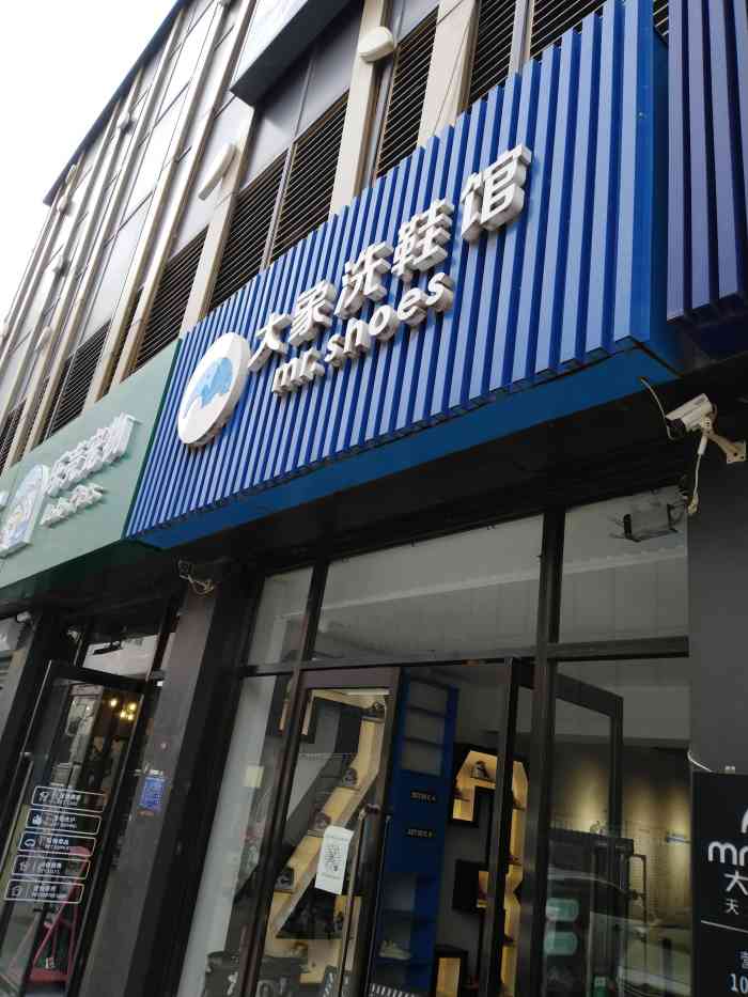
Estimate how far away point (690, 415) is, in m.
2.69
